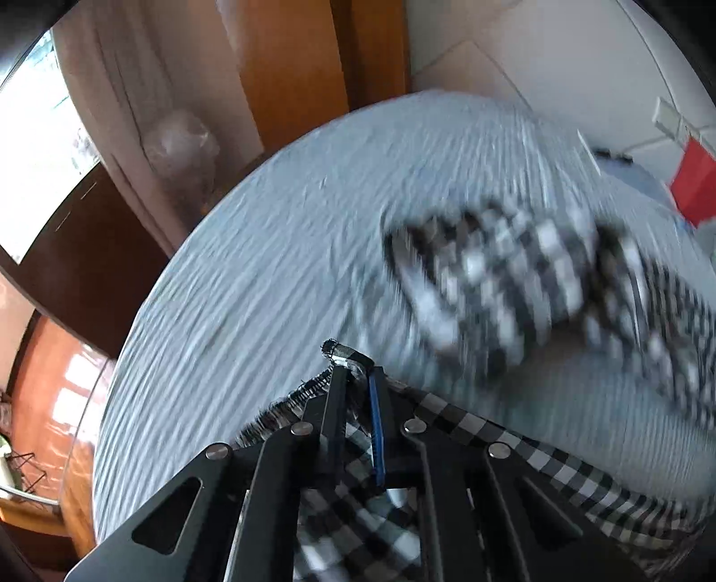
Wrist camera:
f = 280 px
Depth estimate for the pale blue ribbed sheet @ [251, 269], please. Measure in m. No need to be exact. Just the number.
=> 0.20
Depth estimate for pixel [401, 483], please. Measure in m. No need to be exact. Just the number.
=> 0.06
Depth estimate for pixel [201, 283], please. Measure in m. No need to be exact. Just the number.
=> 0.20
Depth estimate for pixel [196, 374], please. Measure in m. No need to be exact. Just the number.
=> 0.16
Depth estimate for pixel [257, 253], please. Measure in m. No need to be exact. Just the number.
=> 0.20
